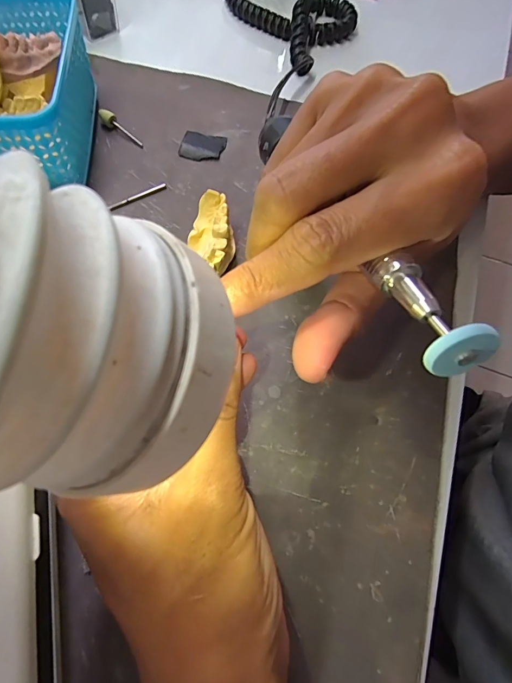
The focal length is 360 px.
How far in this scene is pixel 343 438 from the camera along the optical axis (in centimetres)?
19.7

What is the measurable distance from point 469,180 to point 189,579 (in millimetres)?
140

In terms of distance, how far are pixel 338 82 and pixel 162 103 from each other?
205 mm

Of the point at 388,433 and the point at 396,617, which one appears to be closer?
the point at 396,617

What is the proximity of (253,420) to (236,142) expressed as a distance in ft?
0.688

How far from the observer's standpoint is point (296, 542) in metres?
0.173

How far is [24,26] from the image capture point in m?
0.230

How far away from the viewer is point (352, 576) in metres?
0.172

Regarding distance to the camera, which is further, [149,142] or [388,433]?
[149,142]

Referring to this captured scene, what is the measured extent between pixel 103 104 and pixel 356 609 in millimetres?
364

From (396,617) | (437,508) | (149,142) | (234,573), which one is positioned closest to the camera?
(234,573)

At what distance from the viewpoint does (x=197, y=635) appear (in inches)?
3.79

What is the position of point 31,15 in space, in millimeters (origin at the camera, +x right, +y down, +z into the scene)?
(-158, -227, 226)

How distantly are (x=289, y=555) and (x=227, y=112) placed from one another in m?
0.304

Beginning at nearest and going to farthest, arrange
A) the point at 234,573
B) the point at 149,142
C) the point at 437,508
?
1. the point at 234,573
2. the point at 437,508
3. the point at 149,142

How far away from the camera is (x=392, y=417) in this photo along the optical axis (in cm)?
20.6

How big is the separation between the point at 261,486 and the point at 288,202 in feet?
0.430

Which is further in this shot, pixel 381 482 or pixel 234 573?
pixel 381 482

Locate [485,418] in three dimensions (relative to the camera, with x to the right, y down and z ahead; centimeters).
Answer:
(25.0, 8.8, 46.5)

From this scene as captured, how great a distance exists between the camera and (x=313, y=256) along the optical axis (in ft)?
0.381

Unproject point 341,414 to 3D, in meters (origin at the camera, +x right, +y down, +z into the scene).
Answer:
(0.041, 0.039, 0.202)

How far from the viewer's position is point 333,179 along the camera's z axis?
0.385 feet

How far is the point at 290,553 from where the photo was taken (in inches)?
6.71
